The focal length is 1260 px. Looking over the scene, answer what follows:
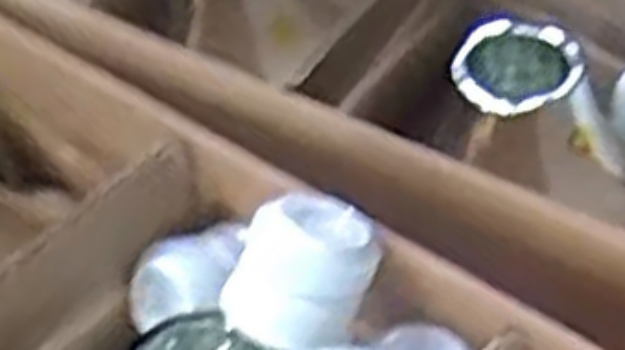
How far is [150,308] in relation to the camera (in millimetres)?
464

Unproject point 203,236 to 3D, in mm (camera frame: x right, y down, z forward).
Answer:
(-39, 23, 466)

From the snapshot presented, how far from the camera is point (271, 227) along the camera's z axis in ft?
1.32

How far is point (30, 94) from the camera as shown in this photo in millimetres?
540

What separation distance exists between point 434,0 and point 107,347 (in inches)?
9.21

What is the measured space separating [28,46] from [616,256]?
24.5cm

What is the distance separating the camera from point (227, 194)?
472 mm

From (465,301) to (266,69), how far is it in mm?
194

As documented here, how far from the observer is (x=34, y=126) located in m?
0.56

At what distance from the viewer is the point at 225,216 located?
0.48 m

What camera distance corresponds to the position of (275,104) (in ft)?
1.55

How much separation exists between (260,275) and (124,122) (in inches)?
4.39

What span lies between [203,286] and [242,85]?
8.1cm

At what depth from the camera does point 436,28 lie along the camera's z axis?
0.61 metres

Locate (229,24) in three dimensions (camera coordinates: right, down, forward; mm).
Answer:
(-35, -65, 561)

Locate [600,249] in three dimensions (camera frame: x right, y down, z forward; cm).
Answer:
(9.6, 2.5, 41.2)

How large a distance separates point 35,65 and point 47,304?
11.6 cm

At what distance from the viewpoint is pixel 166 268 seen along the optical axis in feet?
1.49
